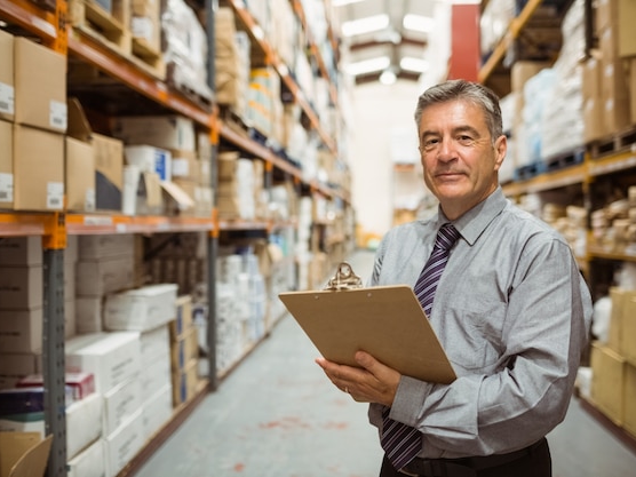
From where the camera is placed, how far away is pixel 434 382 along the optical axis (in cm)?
122

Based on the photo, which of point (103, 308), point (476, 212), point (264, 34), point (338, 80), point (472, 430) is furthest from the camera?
point (338, 80)

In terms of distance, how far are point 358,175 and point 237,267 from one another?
14.2 meters

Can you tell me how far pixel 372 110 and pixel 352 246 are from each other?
5.19m

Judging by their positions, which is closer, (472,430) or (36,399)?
(472,430)

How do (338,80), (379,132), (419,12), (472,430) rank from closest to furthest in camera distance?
1. (472,430)
2. (338,80)
3. (419,12)
4. (379,132)

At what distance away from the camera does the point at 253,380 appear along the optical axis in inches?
166

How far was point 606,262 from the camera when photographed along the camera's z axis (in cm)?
400

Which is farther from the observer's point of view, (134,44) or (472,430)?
(134,44)

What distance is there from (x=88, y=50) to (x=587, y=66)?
9.67ft

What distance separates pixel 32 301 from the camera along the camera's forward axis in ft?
7.63

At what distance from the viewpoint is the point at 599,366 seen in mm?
3297

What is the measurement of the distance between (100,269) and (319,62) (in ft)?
22.0

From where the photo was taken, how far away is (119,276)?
311 centimetres

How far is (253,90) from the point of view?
4.83 metres

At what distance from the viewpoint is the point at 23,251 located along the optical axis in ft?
7.61

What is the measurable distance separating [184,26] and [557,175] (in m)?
2.88

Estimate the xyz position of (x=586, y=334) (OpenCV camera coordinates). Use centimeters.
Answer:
(63, 23, 125)

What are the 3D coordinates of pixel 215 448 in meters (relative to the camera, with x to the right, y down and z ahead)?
(-0.56, 1.16, 2.95)

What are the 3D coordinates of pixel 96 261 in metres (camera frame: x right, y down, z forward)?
(-1.18, 0.12, 2.88)

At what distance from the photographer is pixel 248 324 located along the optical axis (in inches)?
201

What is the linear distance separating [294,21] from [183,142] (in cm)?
381

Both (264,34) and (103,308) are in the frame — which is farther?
(264,34)
